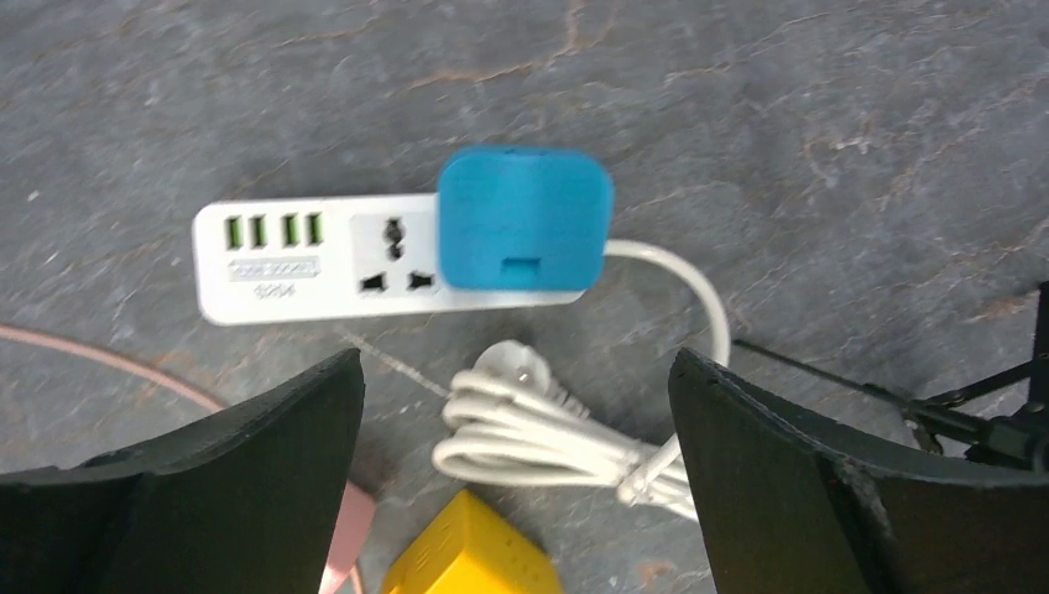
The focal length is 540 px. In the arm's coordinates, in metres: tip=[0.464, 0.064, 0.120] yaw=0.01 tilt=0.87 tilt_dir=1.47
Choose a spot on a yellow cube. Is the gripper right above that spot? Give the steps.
Yellow cube: at (471, 556)
Spot straight below the gripper: (489, 328)
Gap right in the picture ~ -0.010 m
Gap up in the picture ~ -0.083 m
Picture right, in the arm's axes = (cos(yaw), sin(yaw)) = (cos(0.01), sin(0.01)) = (1.000, 0.010)
Picture up, in the arm's axes = (-sin(yaw), cos(yaw)) = (-0.010, 1.000)
Move = gap right * picture right + gap up * picture up = -0.010 * (1.000, 0.010) + (-0.083) * (-0.010, 1.000) = (-0.009, -0.083) m
Target = tip + move = (0.464, 0.064) + (-0.009, -0.083) = (0.455, -0.019) m
Distance to move = sqrt((-0.009)**2 + (-0.083)**2) = 0.083 m
Lined up (within 0.02 m)? 0.083 >= 0.02, so no
